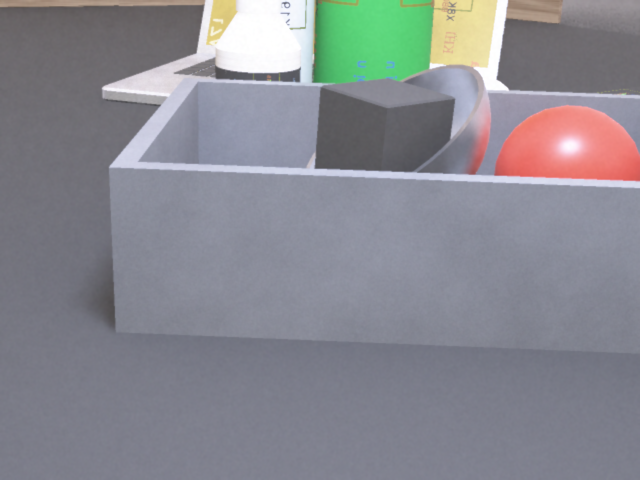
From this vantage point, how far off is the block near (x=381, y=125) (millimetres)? Looks like 436 millimetres.
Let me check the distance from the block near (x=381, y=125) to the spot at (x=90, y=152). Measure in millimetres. Somewhere around 333 millimetres.
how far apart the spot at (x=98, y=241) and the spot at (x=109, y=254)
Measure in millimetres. Roughly 22 millimetres in a straight line.
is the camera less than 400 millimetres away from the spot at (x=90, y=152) No
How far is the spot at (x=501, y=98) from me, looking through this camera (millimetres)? Looks like 580 millimetres.
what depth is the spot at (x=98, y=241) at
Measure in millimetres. Roughly 534 millimetres.
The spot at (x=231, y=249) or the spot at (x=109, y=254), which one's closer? The spot at (x=231, y=249) is nearer.
